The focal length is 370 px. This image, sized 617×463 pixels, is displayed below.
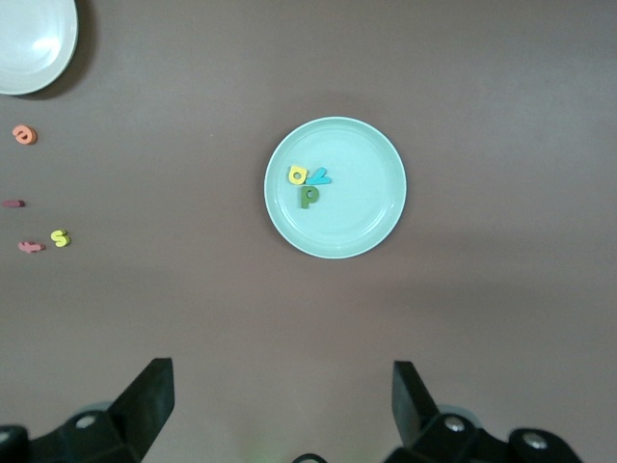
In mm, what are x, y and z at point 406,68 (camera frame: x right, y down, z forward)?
(131, -224, 508)

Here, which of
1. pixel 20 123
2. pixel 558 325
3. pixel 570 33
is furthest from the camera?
pixel 558 325

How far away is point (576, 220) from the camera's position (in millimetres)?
552

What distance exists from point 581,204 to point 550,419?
1.216 ft

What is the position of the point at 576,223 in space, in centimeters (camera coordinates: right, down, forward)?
(39.7, -1.5, 55.3)

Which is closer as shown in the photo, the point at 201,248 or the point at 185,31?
the point at 185,31

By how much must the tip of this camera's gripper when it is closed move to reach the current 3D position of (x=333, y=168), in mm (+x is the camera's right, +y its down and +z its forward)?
(43, -153, 373)

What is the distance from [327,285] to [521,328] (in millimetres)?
320

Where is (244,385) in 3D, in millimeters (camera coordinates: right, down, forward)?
(-112, 256, 624)

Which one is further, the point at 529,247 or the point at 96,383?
the point at 96,383

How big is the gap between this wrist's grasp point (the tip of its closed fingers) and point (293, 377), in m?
0.49

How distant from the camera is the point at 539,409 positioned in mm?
627

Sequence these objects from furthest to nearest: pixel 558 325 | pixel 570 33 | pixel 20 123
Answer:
pixel 558 325
pixel 20 123
pixel 570 33

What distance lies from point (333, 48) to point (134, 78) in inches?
10.92

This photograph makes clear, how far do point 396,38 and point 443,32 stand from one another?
6.4 centimetres

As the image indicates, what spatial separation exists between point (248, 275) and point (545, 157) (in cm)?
47.0

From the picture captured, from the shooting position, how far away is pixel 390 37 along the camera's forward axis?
1.636ft

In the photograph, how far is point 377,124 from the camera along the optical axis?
52.5 centimetres

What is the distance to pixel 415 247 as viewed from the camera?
1.854ft

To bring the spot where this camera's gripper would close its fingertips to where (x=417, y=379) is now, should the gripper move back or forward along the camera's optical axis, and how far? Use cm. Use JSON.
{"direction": "back", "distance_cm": 3.3}

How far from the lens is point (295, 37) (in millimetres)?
500

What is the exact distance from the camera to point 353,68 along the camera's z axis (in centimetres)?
50.9

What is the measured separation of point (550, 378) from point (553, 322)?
0.10 meters

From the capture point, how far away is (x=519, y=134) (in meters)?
0.53

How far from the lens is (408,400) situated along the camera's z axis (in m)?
0.12

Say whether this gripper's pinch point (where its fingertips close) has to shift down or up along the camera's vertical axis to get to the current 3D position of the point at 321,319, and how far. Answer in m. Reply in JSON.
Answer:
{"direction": "down", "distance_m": 0.078}

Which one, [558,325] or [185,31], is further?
[558,325]
